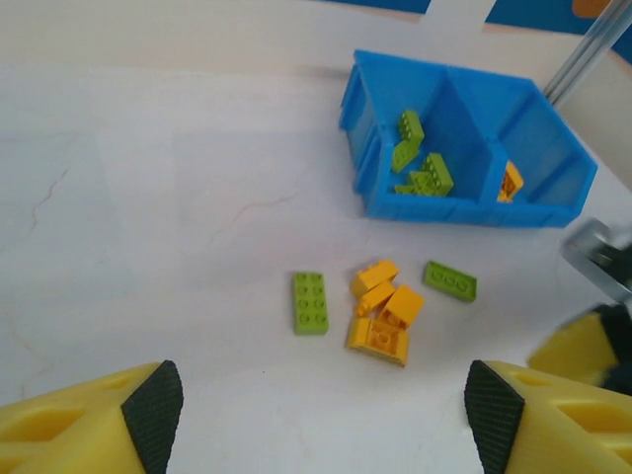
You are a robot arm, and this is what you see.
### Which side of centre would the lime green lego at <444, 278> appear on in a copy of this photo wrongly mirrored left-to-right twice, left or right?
right

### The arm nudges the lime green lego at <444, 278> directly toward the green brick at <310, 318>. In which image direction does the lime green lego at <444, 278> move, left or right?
left

